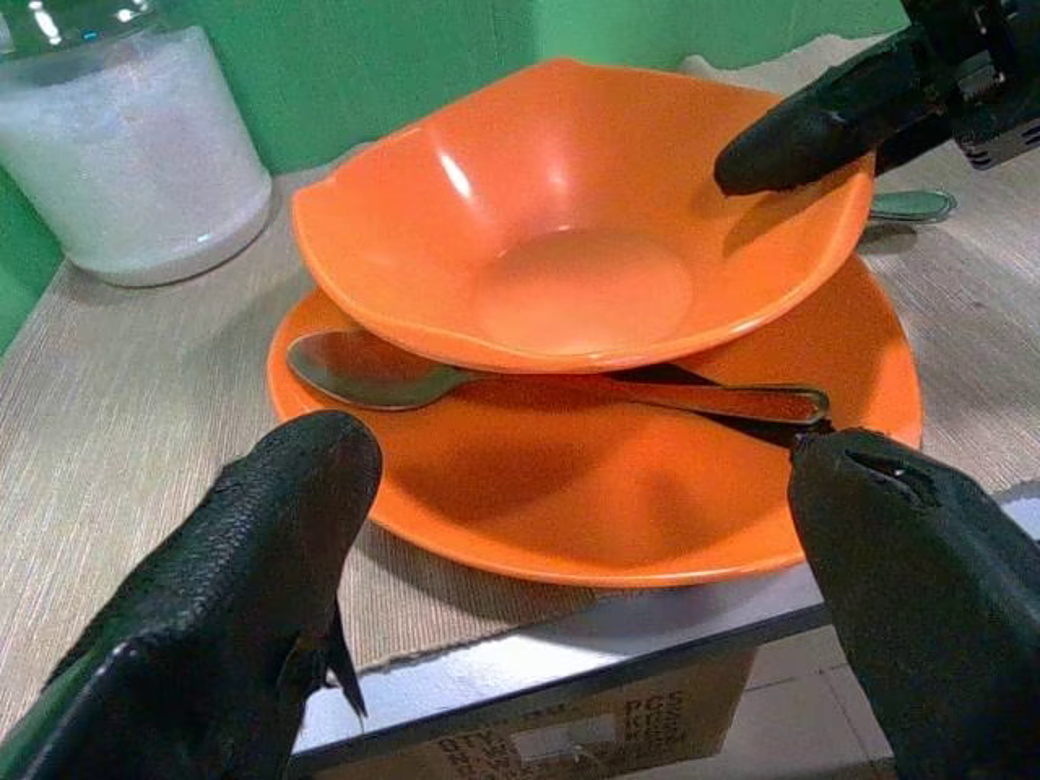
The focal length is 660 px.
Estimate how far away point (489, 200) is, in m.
0.282
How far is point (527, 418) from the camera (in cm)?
22.2
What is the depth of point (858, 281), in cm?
23.6
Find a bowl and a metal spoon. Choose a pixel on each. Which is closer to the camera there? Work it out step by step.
Bowl: at (543, 226), depth ≈ 28.7 cm
Metal spoon: at (348, 364), depth ≈ 23.9 cm
Depths: 23.9 < 28.7
Closer: metal spoon
